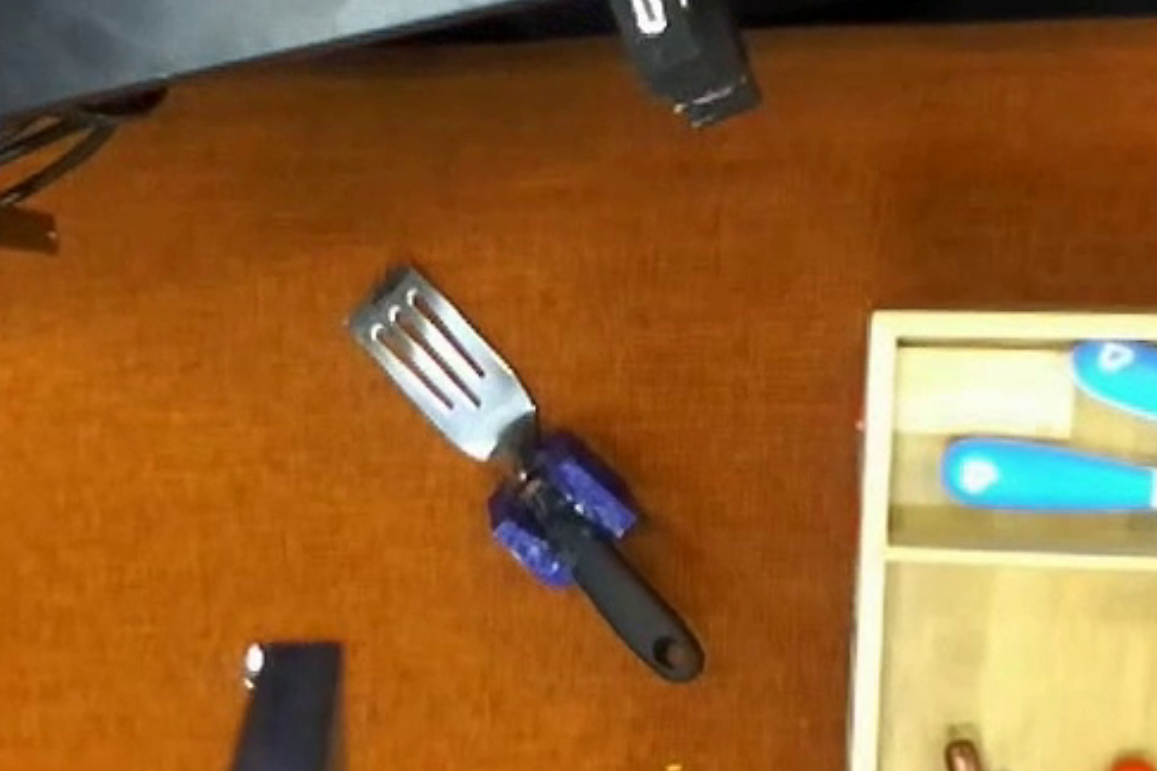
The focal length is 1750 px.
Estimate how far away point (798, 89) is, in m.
0.744
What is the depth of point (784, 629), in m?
0.782
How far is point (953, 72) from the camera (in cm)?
72.1
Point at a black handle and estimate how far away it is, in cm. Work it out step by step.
Position in the image: (634, 612)
Endpoints: (551, 519), (695, 677)
Size in pixels = sqrt((695 - 551)^2 + (677 - 519)^2) = 214 px
True size: about 9.4 cm
Depth = focal length * true size / size in pixels = 1750 * 9.4 / 214 = 76.9 cm
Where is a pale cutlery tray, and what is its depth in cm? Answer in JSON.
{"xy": [1089, 636], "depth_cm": 64.6}
